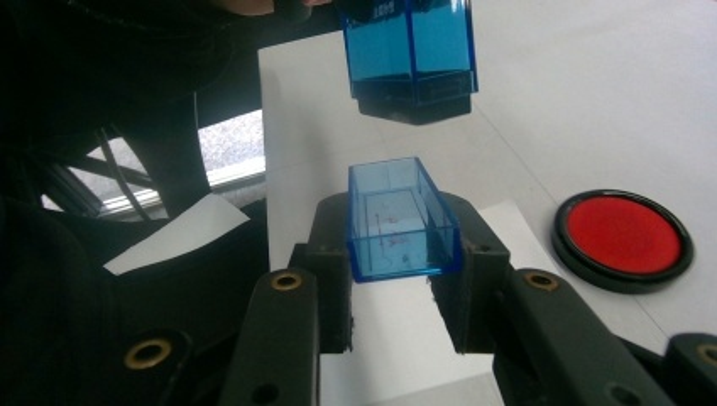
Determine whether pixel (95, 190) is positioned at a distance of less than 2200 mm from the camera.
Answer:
yes
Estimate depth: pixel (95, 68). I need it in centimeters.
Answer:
Close to 30.3 cm.
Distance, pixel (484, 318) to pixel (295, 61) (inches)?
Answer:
It's about 17.0 in.
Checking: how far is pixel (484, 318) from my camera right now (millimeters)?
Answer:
It's 77 mm away.
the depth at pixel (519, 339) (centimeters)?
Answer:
That's 6.6 cm.
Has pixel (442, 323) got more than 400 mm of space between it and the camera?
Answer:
no
